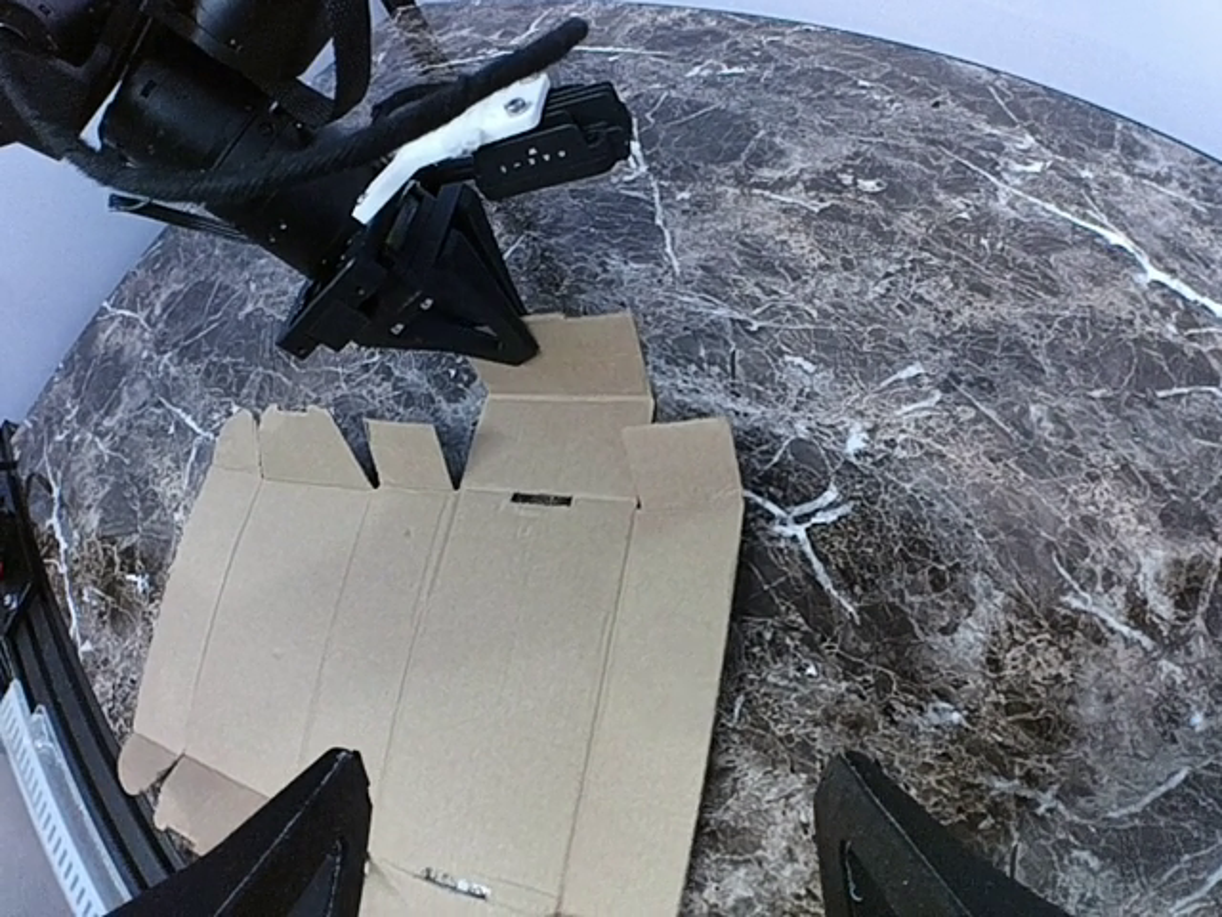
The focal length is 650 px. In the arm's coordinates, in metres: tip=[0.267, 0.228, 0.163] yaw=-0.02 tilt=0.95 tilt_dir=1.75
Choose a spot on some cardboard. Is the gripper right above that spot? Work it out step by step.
Cardboard: at (506, 635)
Spot straight below the gripper: (705, 779)
Gap right in the image ≈ -0.083 m
Gap up in the image ≈ 0.061 m
Image right, in the arm's axes = (cos(yaw), sin(yaw)) = (cos(-0.02), sin(-0.02)) = (1.000, -0.020)
Image up, in the arm's axes = (-sin(yaw), cos(yaw)) = (0.020, 1.000)
Move = gap right × image right + gap up × image up = -0.083 × (1.000, -0.020) + 0.061 × (0.020, 1.000) = (-0.082, 0.063) m
Goal = tip + move = (0.267, 0.228) + (-0.082, 0.063) = (0.185, 0.291) m
Length of the move = √((-0.082)² + 0.063²) = 0.103 m
Lined up (within 0.02 m)? 0.103 ≥ 0.02, so no
